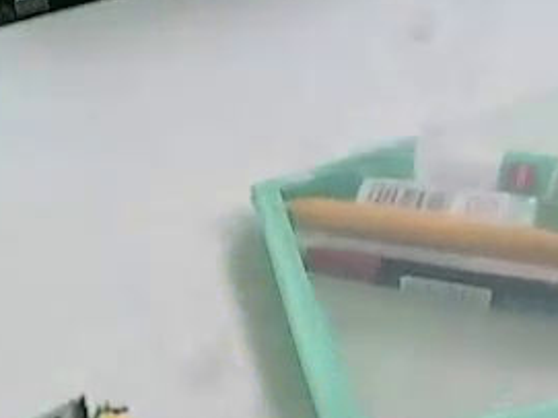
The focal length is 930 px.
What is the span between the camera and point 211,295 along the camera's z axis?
0.334m

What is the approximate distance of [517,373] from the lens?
0.961ft

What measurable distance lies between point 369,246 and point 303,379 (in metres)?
0.060

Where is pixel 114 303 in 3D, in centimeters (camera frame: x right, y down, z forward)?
(-6.0, 3.5, 33.8)

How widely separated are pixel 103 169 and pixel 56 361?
10.1 centimetres

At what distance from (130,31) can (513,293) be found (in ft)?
0.793

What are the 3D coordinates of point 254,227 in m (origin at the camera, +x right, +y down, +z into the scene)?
(-0.009, 0.007, 0.355)

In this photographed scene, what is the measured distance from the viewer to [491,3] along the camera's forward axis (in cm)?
43.3

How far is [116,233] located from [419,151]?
0.122 meters

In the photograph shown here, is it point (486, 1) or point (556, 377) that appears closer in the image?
point (556, 377)

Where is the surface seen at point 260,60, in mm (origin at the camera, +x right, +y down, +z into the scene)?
(-9, -68, 429)

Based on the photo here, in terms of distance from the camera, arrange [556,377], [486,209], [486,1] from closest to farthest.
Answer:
1. [556,377]
2. [486,209]
3. [486,1]

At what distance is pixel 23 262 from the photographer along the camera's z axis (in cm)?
35.9

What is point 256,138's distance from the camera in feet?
1.285

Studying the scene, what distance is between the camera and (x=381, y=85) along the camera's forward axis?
0.404m

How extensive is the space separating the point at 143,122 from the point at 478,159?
5.68 inches

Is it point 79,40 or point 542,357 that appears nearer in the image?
point 542,357

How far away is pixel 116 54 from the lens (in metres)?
0.452

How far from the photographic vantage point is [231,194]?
370 mm

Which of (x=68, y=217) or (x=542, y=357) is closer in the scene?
(x=542, y=357)

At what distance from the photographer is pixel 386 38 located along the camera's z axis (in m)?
0.427

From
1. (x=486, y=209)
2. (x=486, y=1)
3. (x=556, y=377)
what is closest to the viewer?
(x=556, y=377)

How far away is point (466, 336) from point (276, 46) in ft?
0.606
